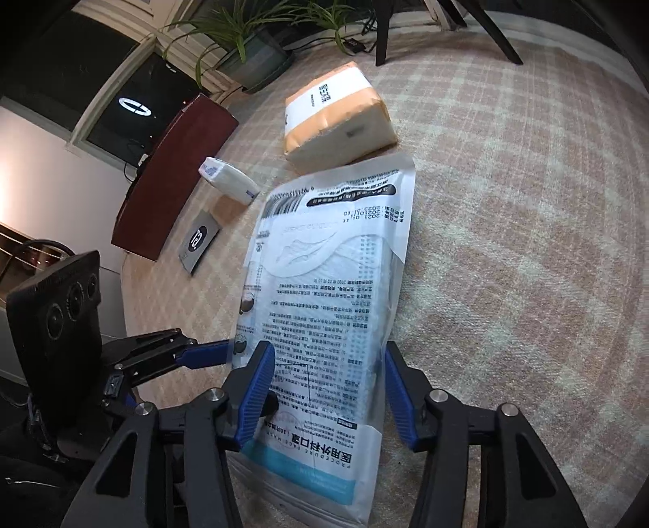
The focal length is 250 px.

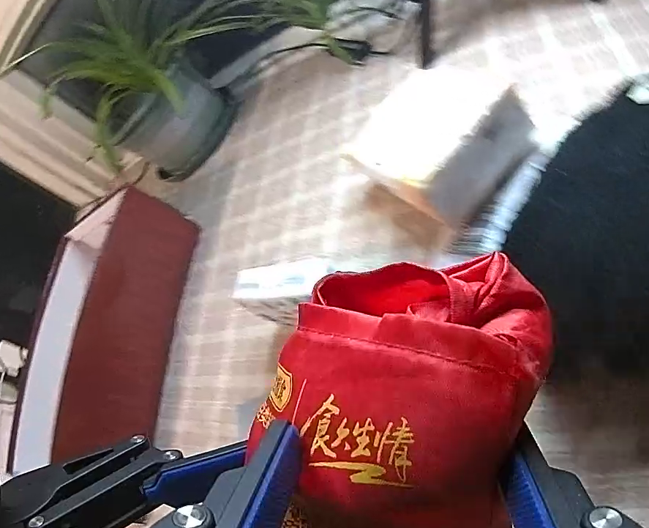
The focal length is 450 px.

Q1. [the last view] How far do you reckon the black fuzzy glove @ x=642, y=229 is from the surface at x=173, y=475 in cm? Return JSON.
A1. {"value_cm": 20.4}

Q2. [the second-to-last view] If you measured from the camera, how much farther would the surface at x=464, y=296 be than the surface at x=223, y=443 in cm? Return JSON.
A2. {"value_cm": 5.4}

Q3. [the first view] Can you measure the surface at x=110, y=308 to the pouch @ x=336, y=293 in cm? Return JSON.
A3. {"value_cm": 81.9}

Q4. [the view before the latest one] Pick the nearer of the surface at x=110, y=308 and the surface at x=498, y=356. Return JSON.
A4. {"value": "surface at x=498, y=356"}

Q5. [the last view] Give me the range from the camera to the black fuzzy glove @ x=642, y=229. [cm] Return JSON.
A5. {"value_cm": 14.5}

